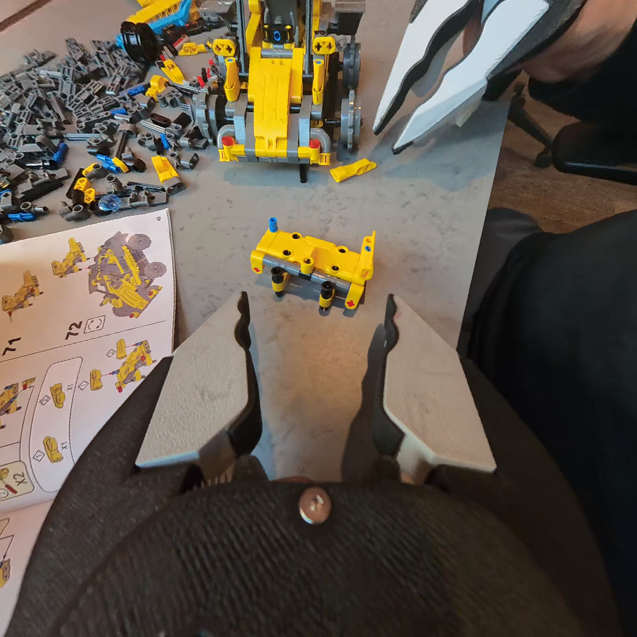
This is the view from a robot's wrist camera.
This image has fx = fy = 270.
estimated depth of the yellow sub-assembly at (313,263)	16 cm
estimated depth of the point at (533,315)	20 cm
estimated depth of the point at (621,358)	14 cm
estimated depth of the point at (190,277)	19 cm
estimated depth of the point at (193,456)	6 cm
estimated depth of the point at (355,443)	15 cm
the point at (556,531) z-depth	5 cm
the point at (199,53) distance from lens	30 cm
